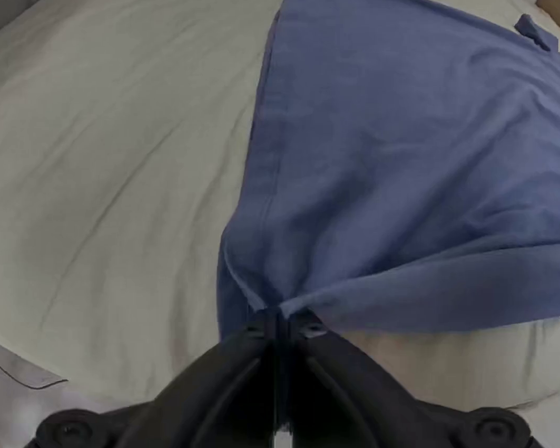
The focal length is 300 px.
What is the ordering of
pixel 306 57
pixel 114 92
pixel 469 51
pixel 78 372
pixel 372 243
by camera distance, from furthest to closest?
pixel 469 51 > pixel 306 57 > pixel 114 92 > pixel 372 243 > pixel 78 372

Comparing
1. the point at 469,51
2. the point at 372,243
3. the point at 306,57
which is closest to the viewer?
the point at 372,243

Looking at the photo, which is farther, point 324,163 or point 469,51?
point 469,51

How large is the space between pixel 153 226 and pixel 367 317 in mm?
129

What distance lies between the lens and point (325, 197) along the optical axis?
0.18 m

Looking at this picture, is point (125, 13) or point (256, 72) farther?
point (125, 13)

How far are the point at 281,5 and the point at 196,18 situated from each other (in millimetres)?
105

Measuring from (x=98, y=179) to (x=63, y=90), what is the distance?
0.13 meters

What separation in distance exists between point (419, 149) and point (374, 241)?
0.289 ft

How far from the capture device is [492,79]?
25.6cm

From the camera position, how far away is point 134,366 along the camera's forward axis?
0.12 m

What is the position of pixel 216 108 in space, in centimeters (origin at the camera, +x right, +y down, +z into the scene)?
(-4.6, -8.3, 20.4)

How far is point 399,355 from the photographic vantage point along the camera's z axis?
5.87 inches

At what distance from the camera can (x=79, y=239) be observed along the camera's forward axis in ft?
0.49

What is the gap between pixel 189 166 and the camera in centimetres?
17.8

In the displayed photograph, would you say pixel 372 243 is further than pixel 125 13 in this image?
No

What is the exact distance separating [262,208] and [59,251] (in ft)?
0.41

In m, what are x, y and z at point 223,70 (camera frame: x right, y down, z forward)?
(-0.048, -0.127, 0.226)

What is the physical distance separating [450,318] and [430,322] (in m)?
0.01

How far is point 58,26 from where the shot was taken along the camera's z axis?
0.28 m

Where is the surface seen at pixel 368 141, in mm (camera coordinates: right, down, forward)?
(64, -58, 204)

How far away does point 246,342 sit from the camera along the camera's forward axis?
0.09 m

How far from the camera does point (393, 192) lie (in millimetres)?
184
